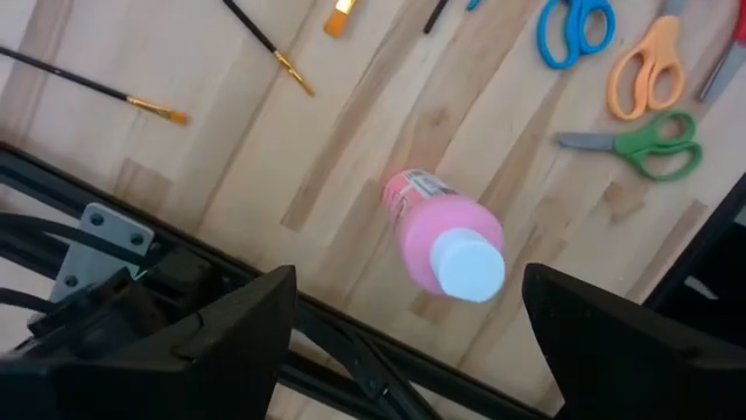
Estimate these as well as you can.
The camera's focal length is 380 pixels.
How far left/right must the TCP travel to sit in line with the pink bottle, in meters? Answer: right 0.022 meters
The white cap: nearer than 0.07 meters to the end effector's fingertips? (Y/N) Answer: Y
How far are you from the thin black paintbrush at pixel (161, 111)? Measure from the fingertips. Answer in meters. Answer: roughly 0.261 meters
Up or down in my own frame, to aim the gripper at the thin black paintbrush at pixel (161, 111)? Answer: up
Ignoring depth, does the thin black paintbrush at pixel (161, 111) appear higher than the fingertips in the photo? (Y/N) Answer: Y
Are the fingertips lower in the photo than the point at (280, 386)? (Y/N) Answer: N
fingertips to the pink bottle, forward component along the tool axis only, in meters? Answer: roughly 0.056 meters
